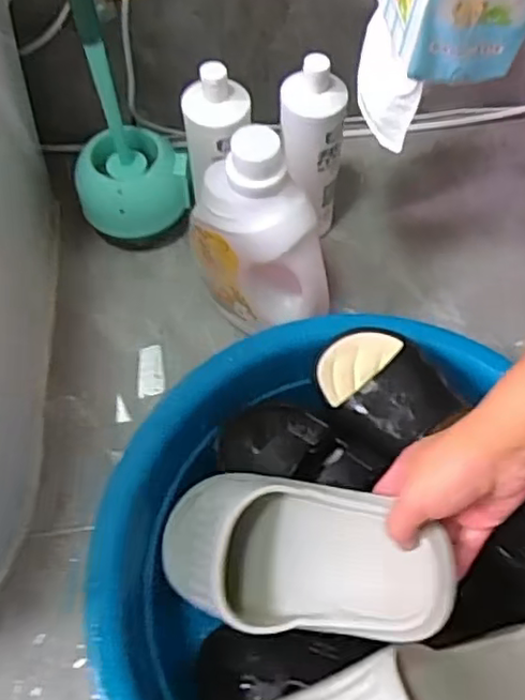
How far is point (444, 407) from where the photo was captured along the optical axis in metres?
0.60

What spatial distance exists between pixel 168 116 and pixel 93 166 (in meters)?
0.18

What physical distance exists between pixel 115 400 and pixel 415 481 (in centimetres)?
49.0

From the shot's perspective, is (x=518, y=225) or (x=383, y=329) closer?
(x=383, y=329)

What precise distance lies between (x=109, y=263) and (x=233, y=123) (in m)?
0.27

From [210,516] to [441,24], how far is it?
42.2cm

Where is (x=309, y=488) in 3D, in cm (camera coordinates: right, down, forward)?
(3.6, 10.4, 52.6)

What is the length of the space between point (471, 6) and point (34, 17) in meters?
0.60

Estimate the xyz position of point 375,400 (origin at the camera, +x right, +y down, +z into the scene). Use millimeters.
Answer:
(102, 44, 613)

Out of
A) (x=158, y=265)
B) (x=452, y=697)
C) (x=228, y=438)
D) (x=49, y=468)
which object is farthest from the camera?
(x=158, y=265)

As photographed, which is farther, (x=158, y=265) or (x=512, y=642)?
(x=158, y=265)

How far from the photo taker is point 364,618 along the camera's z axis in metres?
0.48

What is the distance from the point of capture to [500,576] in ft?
2.00

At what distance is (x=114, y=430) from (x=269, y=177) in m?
0.36

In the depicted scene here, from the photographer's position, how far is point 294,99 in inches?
28.31

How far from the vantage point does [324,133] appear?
2.430 ft

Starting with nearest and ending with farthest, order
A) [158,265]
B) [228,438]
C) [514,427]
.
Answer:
[514,427] < [228,438] < [158,265]

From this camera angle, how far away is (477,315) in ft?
2.84

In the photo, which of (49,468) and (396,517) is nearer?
(396,517)

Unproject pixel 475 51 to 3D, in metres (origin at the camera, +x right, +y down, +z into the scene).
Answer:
(0.165, -0.231, 0.501)

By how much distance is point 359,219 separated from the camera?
938mm

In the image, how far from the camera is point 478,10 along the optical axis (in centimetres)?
47.1

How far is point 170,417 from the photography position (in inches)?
25.18
